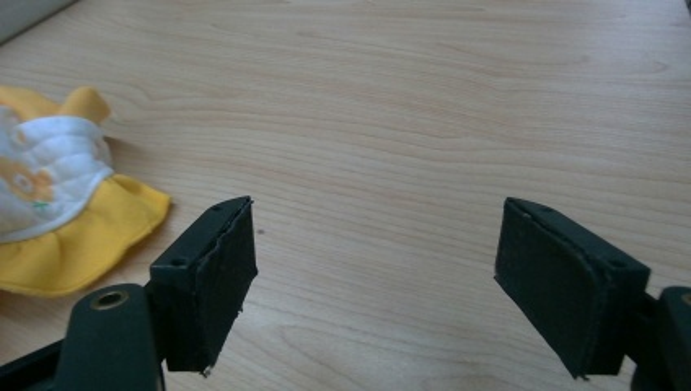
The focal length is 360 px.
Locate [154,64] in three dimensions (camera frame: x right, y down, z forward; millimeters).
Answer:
(-159, -109, 294)

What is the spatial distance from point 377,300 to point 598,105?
0.173m

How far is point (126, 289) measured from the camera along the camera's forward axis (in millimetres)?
65

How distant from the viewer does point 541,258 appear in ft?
0.258

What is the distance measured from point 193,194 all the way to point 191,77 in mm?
124

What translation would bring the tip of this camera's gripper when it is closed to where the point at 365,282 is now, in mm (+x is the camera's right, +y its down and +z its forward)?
(0, 31, 40)

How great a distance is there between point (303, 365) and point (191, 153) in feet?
0.480

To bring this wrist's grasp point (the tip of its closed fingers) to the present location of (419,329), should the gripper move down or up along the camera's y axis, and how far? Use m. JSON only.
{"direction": "down", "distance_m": 0.046}

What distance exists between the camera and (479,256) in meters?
0.153

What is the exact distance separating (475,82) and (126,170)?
22.6 cm

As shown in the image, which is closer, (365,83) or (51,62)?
(365,83)

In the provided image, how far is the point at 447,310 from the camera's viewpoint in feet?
0.461

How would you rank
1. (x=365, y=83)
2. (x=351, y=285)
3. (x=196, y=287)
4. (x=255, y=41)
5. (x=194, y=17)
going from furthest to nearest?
(x=194, y=17) → (x=255, y=41) → (x=365, y=83) → (x=351, y=285) → (x=196, y=287)

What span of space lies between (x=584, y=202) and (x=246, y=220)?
0.154m

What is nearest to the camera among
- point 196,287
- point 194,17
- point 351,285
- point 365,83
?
point 196,287

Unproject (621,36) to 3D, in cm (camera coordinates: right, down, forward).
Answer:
(18.8, -10.8, 23.9)

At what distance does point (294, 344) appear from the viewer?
13.9 cm

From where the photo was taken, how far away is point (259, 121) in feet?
0.753

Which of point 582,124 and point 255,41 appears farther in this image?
point 255,41

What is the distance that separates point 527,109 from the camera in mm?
207

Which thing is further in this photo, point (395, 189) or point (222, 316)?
point (395, 189)

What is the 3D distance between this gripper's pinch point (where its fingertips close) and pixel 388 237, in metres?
0.055

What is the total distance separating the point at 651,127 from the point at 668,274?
0.293 ft

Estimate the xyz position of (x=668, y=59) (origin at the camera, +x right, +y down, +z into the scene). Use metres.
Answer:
(0.202, -0.084, 0.219)

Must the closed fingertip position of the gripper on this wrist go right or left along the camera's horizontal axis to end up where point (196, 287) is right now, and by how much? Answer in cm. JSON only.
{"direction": "left", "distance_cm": 3.6}

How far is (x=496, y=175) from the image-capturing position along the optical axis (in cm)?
18.0

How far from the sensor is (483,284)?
145 mm
